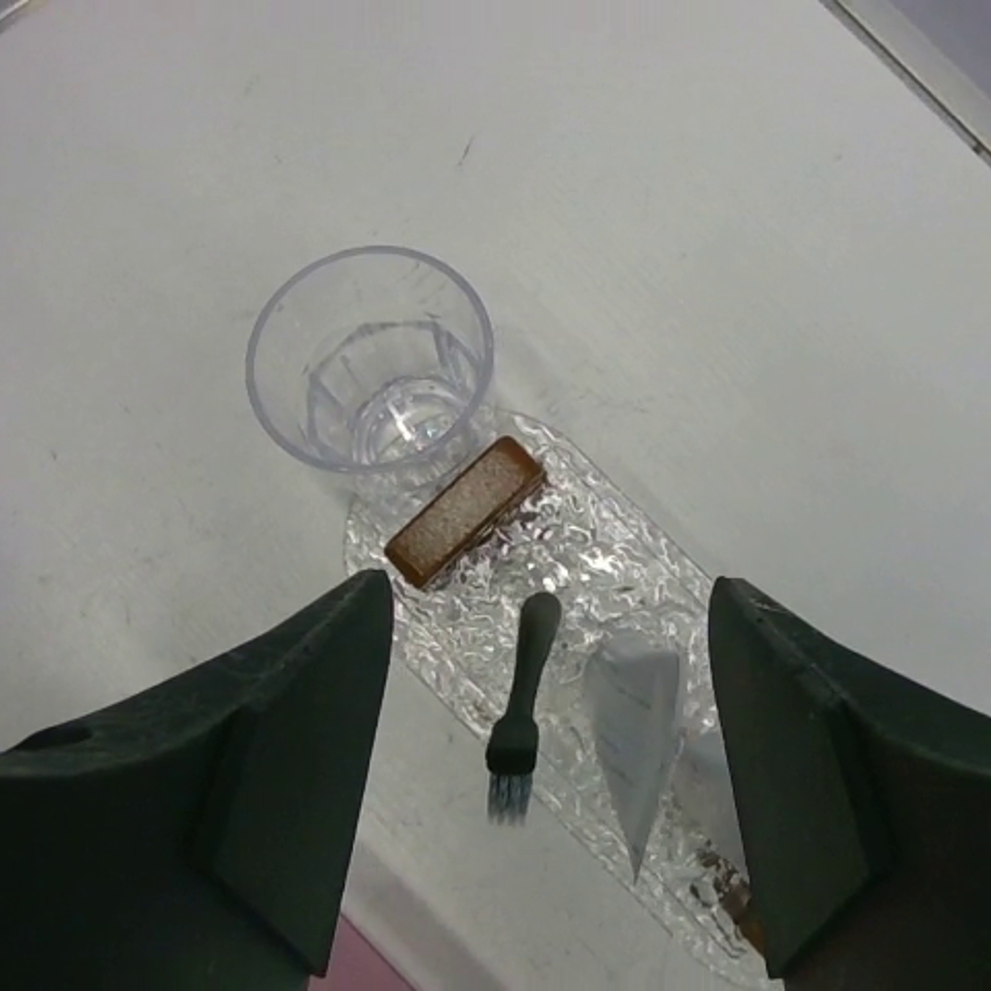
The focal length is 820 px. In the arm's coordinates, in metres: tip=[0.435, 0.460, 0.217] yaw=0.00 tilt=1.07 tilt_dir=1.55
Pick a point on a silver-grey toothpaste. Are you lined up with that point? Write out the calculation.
Silver-grey toothpaste: at (634, 750)
Where the gripper would land if lowered vertically: (536, 624)
Offset right in the image ~ 0.023 m
Offset up in the image ~ -0.033 m
Image right, in the arm's axes = (cos(yaw), sin(yaw)) = (cos(0.00), sin(0.00)) = (1.000, 0.000)
Image up, in the arm's axes = (-sin(yaw), cos(yaw)) = (0.000, 1.000)
Move = offset right * image right + offset up * image up = 0.023 * (1.000, 0.000) + (-0.033) * (0.000, 1.000) = (0.023, -0.033) m
Goal = tip + move = (0.435, 0.460) + (0.023, -0.033) = (0.458, 0.427) m
Length of the move = sqrt(0.023**2 + (-0.033)**2) = 0.040 m
Lined up (within 0.02 m)? 0.040 >= 0.02, so no
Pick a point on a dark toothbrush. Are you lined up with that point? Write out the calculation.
Dark toothbrush: at (523, 702)
Where the gripper would land if lowered vertically: (536, 624)
Offset right in the image ~ -0.004 m
Offset up in the image ~ -0.022 m
Image right, in the arm's axes = (cos(yaw), sin(yaw)) = (cos(0.00), sin(0.00)) = (1.000, 0.000)
Image up, in the arm's axes = (-sin(yaw), cos(yaw)) = (0.000, 1.000)
Move = offset right * image right + offset up * image up = -0.004 * (1.000, 0.000) + (-0.022) * (0.000, 1.000) = (-0.004, -0.022) m
Goal = tip + move = (0.435, 0.460) + (-0.004, -0.022) = (0.431, 0.438) m
Length of the move = sqrt((-0.004)**2 + (-0.022)**2) = 0.022 m
Lined up (within 0.02 m)? 0.022 >= 0.02, so no
